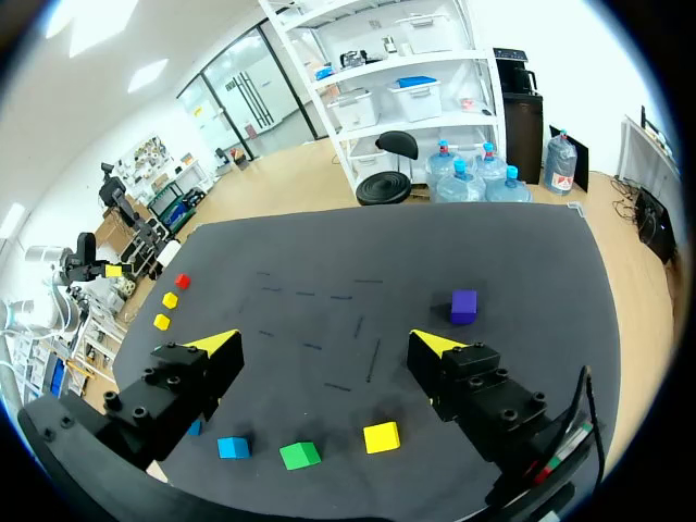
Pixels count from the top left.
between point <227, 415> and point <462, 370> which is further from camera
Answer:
Point <227, 415>
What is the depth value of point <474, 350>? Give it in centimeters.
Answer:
6.9 centimeters
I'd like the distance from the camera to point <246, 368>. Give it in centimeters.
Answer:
30.9 centimeters
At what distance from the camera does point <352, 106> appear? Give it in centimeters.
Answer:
120.9 centimeters
